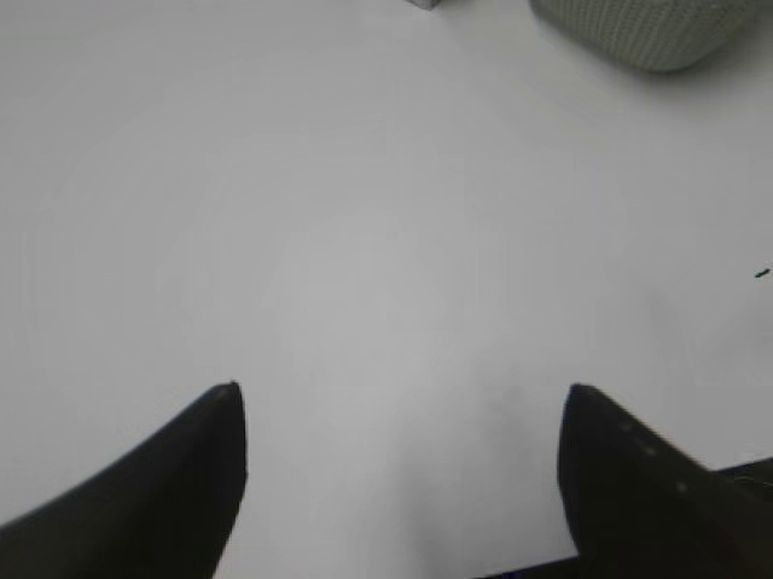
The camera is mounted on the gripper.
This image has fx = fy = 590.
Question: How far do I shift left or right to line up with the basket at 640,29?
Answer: 14.3 centimetres right, approximately.

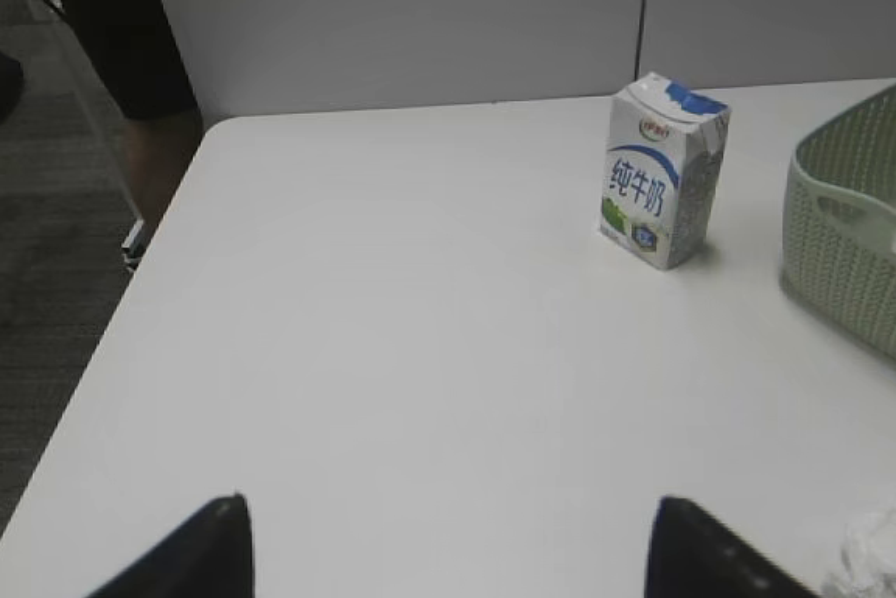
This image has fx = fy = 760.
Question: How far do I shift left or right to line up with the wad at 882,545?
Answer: 20.4 centimetres right, approximately.

